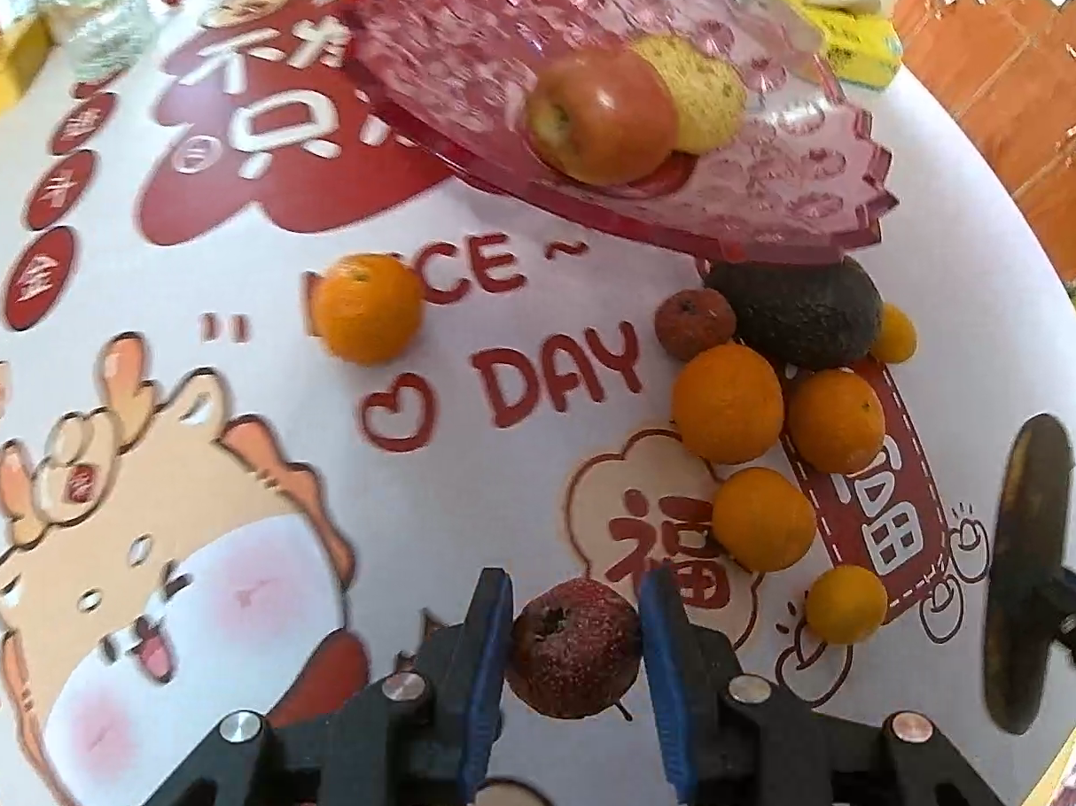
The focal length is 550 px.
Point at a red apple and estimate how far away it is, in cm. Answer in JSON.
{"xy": [601, 113], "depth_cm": 19.7}
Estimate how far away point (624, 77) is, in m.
0.195
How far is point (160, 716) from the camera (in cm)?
13.5
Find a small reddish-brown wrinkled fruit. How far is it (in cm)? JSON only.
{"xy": [692, 324], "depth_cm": 20.4}
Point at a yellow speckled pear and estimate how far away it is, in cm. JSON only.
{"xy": [694, 91], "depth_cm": 22.0}
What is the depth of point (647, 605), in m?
0.106
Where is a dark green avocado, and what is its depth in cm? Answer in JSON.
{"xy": [802, 313], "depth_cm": 20.1}
